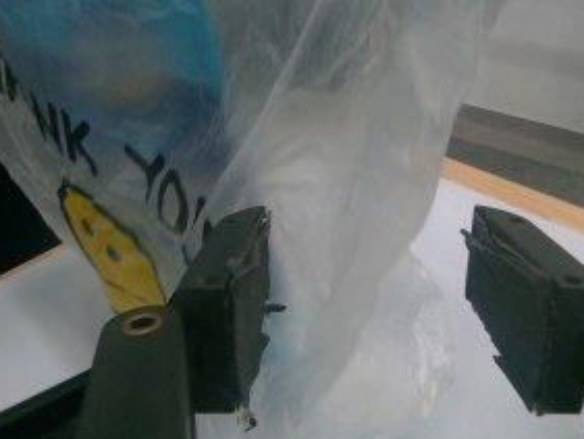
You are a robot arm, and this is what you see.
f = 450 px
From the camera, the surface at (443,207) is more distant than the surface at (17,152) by 5.6 inches.
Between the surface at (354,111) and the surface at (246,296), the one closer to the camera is the surface at (246,296).
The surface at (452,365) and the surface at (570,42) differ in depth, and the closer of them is the surface at (452,365).
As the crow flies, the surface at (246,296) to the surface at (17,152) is 10.0 inches.
